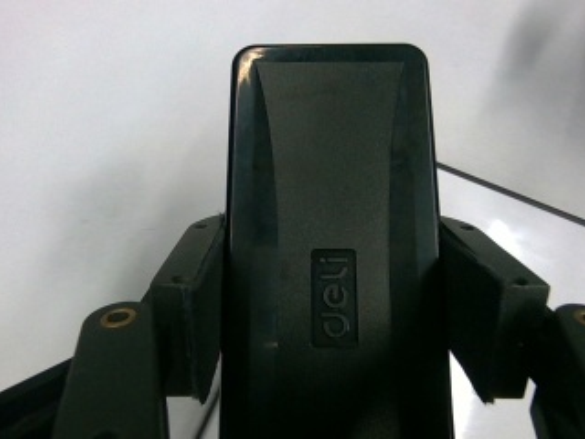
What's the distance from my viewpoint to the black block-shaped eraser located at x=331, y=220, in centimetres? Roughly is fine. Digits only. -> 8
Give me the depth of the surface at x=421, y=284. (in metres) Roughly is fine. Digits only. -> 0.08
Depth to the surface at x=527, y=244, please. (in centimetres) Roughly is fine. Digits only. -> 19
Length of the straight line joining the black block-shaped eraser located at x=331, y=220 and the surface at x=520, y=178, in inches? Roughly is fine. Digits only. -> 7
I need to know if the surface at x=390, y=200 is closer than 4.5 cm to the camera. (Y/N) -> N
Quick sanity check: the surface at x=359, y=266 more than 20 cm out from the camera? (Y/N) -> N
